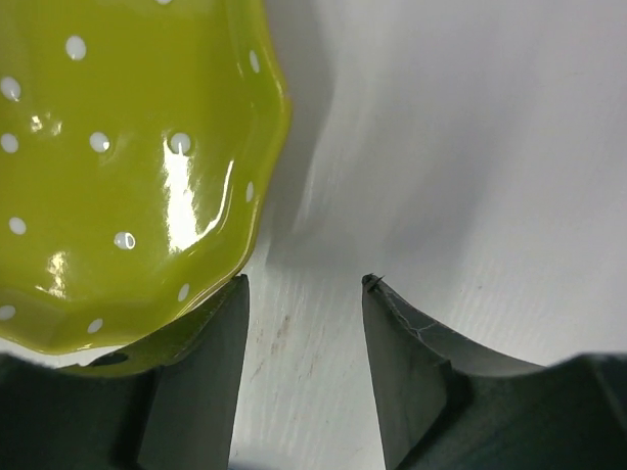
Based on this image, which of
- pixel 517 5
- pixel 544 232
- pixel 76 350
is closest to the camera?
pixel 517 5

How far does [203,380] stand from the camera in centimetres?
8.2

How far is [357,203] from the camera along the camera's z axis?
15.2 centimetres

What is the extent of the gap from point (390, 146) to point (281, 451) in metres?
0.153

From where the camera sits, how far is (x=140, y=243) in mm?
162

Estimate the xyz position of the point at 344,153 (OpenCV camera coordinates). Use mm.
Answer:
(11, -30, 147)

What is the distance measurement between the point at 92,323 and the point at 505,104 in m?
0.185

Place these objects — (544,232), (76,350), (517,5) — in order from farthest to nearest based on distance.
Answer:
(76,350) > (544,232) > (517,5)

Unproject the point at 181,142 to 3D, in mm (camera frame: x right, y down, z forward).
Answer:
(-49, -34, 146)

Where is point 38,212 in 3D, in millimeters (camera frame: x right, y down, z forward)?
(-112, -9, 160)

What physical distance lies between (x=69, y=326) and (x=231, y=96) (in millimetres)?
124

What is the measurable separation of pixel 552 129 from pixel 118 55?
15.2 centimetres

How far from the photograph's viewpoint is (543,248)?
0.149 meters

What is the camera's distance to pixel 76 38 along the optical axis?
13.5 cm

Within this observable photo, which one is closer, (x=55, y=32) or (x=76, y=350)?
(x=55, y=32)

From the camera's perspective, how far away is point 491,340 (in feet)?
0.536

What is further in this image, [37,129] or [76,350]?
[76,350]

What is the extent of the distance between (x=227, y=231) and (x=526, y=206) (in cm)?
11.2

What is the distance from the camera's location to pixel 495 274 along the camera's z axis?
15.4cm

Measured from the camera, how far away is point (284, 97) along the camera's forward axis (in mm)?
135

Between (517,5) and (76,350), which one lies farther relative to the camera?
(76,350)

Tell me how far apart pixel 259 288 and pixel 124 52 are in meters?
0.101

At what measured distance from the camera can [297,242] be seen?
0.160m
